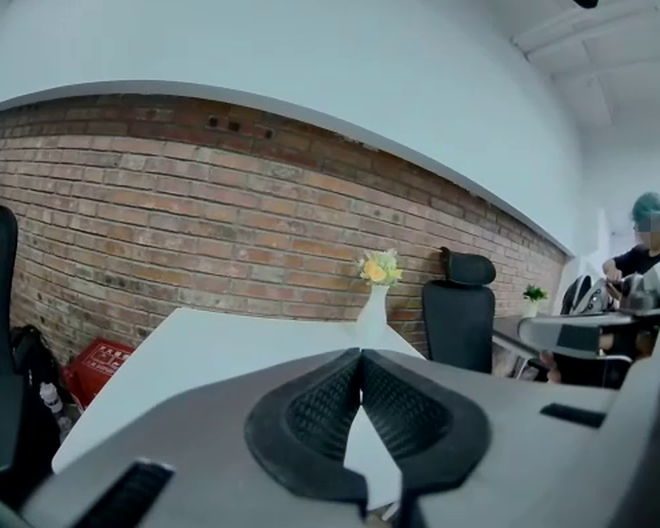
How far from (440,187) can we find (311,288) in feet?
2.371

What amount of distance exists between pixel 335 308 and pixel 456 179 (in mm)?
744

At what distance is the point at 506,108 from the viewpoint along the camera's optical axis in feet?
2.163

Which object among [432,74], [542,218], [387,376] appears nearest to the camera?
[387,376]

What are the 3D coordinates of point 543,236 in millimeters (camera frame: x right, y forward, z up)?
(1699, 1083, 193)

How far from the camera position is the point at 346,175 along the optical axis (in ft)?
2.243

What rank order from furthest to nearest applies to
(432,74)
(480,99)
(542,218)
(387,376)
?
(542,218) → (480,99) → (432,74) → (387,376)

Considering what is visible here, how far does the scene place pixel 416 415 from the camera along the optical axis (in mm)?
65

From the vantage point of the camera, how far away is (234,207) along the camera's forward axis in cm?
62.0

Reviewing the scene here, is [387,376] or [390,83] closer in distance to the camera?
[387,376]

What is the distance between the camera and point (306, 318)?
0.753m

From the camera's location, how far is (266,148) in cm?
60.3

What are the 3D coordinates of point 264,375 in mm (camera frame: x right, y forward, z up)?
(-29, 83, -49)

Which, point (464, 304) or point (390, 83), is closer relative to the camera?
point (390, 83)

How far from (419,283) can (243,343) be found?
0.737 meters

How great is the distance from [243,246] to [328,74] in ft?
2.005

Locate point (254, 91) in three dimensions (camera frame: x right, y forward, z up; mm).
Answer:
(-226, 436, 468)

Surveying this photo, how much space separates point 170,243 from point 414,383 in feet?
2.539

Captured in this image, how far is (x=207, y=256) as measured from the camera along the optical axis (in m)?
0.629

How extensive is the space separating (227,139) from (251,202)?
0.227 metres

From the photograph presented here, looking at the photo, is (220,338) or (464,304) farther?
(464,304)

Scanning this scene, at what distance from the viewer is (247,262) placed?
0.665 metres

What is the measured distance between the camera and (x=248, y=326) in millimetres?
634
